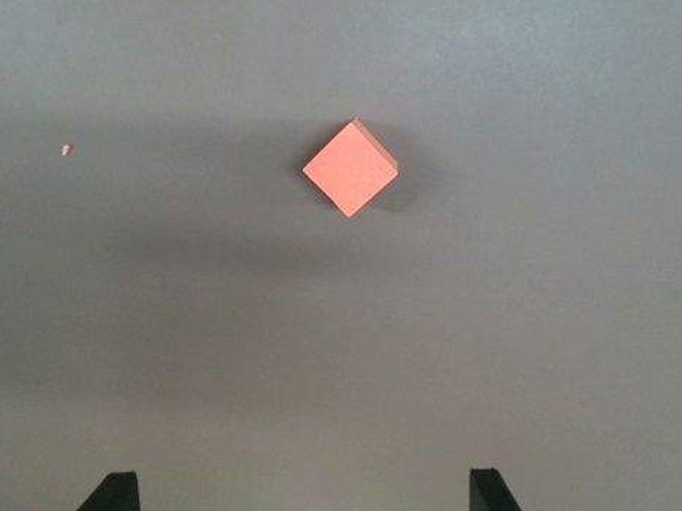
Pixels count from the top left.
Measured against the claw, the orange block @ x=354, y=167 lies right.
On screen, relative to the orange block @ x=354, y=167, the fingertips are lower.
